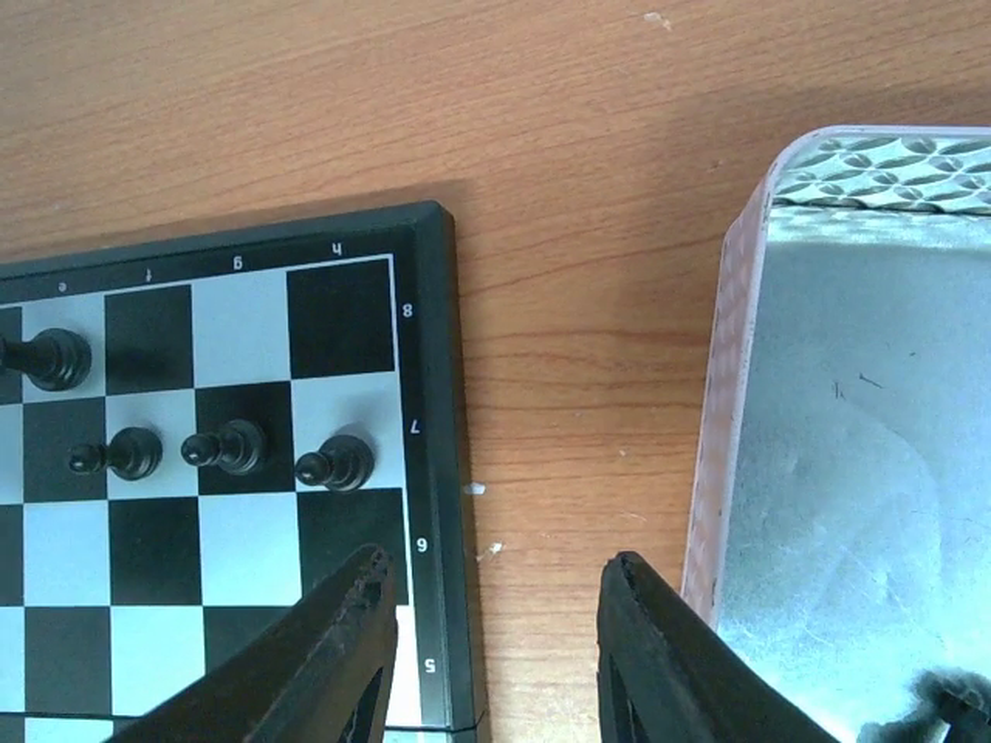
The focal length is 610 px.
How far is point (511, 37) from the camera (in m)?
0.18
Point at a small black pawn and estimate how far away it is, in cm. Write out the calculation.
Pixel: (56, 356)
Edges: (45, 330), (45, 390)
Size in pixels = 390 - 330 = 60 px
Actual size: about 1.8 cm
Distance = focal length * actual size / size in pixels = 610 * 1.8 / 60 = 18.3 cm
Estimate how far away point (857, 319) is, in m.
0.16
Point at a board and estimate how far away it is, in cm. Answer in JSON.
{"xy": [312, 328], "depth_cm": 17.2}
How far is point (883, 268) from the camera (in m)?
0.15
